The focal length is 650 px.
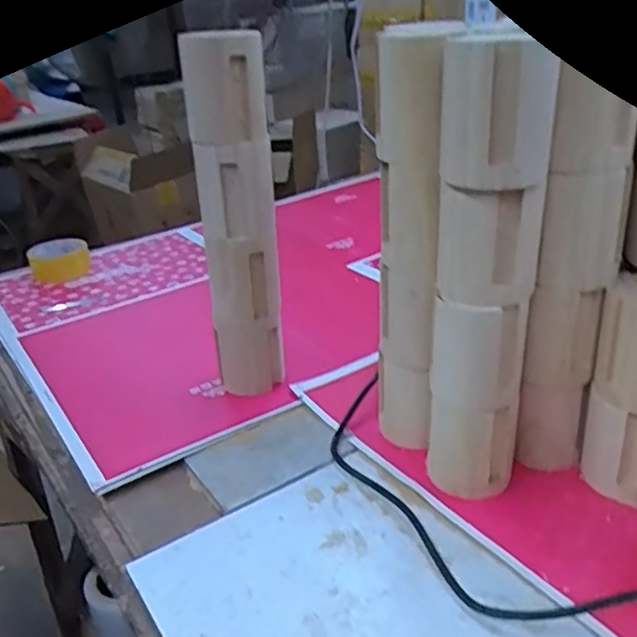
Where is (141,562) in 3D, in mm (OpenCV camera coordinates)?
(-152, 211, 556)

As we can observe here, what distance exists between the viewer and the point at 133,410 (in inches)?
55.81

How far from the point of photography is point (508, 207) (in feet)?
1.60

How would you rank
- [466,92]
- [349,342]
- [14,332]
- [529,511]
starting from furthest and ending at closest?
[14,332], [349,342], [529,511], [466,92]

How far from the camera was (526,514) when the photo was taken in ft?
1.90

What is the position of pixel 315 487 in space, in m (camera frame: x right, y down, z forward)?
(-0.003, 0.167, 0.636)

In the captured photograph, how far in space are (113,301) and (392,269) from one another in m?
0.68

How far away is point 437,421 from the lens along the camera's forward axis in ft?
1.98

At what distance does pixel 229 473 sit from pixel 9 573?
1.10 m

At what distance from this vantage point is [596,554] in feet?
1.75

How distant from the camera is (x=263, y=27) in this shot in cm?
219.0

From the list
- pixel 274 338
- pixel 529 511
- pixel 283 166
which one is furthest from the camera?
pixel 283 166

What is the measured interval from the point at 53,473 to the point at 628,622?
23.48 inches

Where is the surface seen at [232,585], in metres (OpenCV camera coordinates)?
(-0.071, 0.219, 0.530)

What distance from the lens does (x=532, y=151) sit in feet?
1.56

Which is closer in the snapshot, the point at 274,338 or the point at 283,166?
the point at 274,338

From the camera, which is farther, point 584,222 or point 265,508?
point 265,508

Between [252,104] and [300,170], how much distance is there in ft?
7.00

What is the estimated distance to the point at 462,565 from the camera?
1.737 ft

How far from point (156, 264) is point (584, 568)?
37.64 inches

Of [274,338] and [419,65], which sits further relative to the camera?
[274,338]

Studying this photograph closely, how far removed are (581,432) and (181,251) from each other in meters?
0.92

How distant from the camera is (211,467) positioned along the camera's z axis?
26.26 inches
